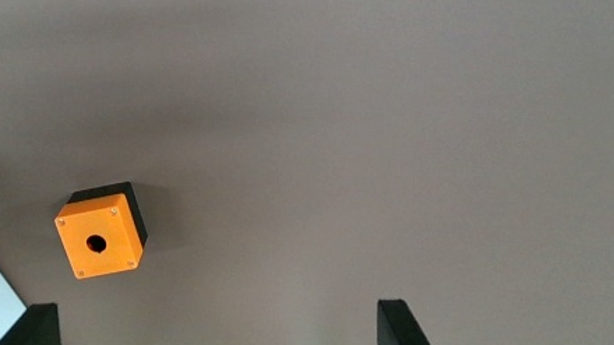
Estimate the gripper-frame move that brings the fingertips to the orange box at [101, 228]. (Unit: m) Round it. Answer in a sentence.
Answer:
It's 0.15 m to the left, 0.11 m down and 0.40 m forward.
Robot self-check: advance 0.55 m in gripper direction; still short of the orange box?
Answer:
no
